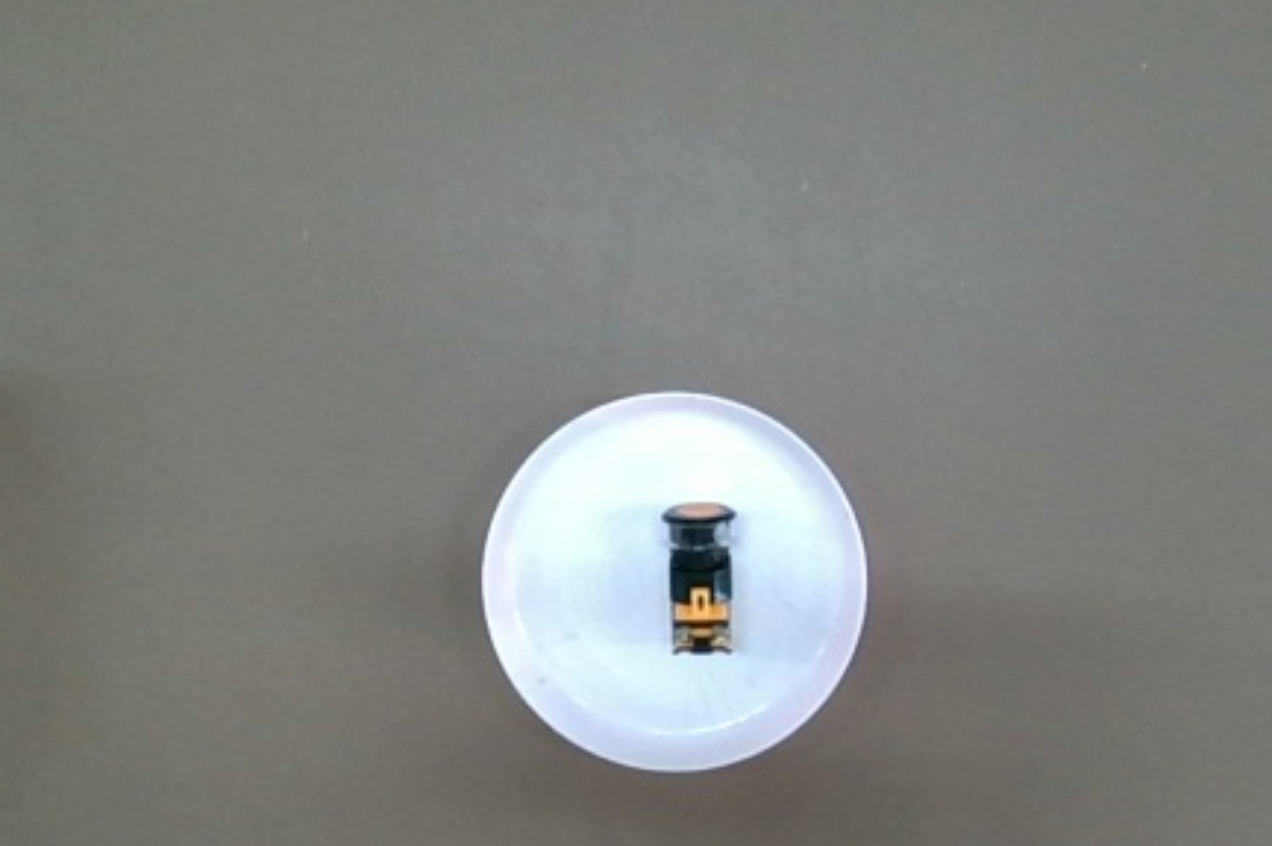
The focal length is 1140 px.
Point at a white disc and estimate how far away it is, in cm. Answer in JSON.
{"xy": [577, 559], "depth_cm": 56.4}
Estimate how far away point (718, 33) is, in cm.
52.5
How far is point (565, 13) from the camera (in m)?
0.528
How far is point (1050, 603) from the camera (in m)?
0.555
